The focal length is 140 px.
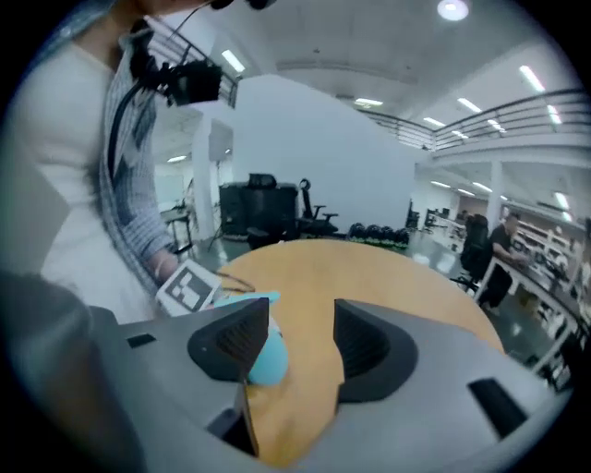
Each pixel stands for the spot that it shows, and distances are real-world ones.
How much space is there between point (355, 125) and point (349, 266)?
3.004 m

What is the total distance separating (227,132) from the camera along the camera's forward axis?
2492 mm

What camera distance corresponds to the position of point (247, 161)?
8.318 feet

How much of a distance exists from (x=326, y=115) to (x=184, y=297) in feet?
10.658

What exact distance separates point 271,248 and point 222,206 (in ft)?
7.453

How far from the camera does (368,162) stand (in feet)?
8.024

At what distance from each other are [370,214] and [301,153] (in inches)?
73.33

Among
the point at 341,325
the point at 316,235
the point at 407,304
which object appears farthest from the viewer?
the point at 316,235

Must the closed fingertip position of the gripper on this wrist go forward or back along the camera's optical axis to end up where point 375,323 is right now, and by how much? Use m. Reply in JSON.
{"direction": "back", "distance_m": 0.049}

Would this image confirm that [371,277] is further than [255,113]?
No

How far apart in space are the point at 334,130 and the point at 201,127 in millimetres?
2592

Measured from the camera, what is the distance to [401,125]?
3025mm

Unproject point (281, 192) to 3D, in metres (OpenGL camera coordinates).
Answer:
(-0.246, 0.593, -1.980)

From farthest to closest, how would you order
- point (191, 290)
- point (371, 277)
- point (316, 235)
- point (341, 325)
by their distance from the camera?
point (316, 235) → point (371, 277) → point (191, 290) → point (341, 325)

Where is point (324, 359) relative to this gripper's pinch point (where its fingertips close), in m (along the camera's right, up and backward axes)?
(0.059, -0.197, -0.110)

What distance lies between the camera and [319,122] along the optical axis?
2264mm

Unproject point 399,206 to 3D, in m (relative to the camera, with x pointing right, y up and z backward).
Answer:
(2.236, 0.590, -2.657)

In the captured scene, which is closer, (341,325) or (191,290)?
(341,325)

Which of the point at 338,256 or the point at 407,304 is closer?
the point at 407,304

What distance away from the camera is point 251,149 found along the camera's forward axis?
2467 mm

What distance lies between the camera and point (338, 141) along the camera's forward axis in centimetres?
236.0

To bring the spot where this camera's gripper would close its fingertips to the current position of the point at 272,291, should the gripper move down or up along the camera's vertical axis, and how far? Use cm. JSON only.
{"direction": "down", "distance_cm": 12.2}

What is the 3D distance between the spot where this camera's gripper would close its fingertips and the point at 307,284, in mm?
361

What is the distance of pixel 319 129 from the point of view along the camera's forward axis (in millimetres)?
2306

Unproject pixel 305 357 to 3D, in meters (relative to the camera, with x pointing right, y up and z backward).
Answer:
(0.014, -0.244, -0.221)

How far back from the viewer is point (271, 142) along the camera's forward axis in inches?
94.89

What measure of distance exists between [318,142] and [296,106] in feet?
2.895
